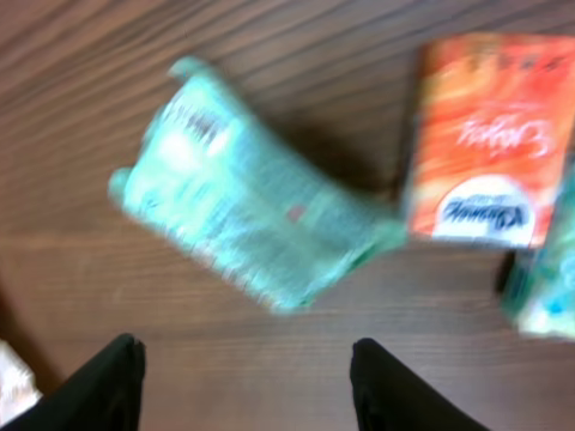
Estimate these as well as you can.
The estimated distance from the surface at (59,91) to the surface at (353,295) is 18.6cm.
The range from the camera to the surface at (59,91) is 19.1cm.
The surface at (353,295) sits 20.6cm from the camera.
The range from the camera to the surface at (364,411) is 8.6cm.
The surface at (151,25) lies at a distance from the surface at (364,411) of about 17.6cm.
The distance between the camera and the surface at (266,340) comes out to 22.4cm.
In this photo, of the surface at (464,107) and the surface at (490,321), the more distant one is the surface at (490,321).
